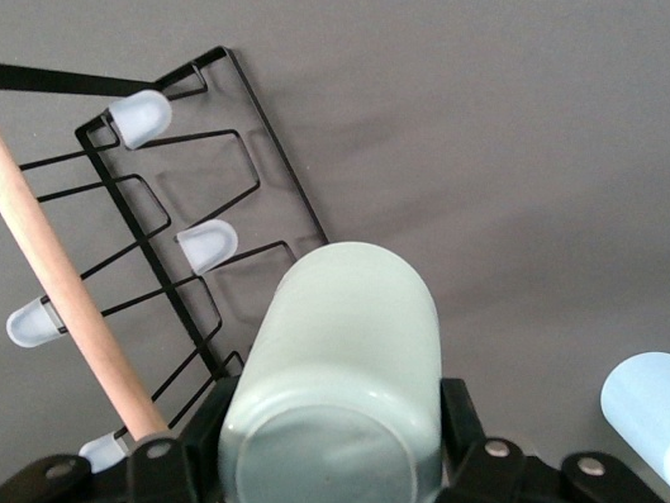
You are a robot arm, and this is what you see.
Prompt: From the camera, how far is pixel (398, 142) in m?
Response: About 0.349 m.

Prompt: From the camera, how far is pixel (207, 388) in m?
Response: About 0.414 m.

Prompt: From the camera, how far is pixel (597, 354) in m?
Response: About 0.373 m.

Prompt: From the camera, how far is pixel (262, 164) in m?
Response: About 0.364 m.

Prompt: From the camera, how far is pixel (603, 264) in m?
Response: About 0.355 m.

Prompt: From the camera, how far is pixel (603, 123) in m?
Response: About 0.329 m.

